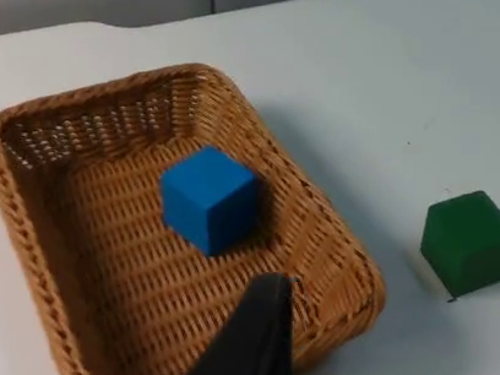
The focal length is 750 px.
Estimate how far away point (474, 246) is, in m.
0.531
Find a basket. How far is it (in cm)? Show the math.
Position in the image: (336, 231)
Opposite edges: (29, 284), (311, 183)
Size in the image = sqrt((311 - 29)**2 + (284 - 183)**2) = 300 px
True size ~ 19.6 cm
Distance = focal length * true size / size in the image = 750 * 19.6 / 300 = 49.0 cm
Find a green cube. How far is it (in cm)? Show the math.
Position in the image: (469, 240)
Opposite edges: (448, 198), (486, 286)
Size in the image = sqrt((486 - 448)**2 + (286 - 198)**2) = 96 px
True size ~ 7.0 cm
Distance = focal length * true size / size in the image = 750 * 7.0 / 96 = 54.7 cm
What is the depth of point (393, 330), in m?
0.533
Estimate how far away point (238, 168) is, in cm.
55.5
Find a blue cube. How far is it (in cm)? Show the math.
Position in the image: (210, 199)
Opposite edges: (168, 168), (252, 230)
Size in the image = sqrt((252 - 168)**2 + (230 - 168)**2) = 104 px
True size ~ 8.0 cm
Distance = focal length * true size / size in the image = 750 * 8.0 / 104 = 57.7 cm
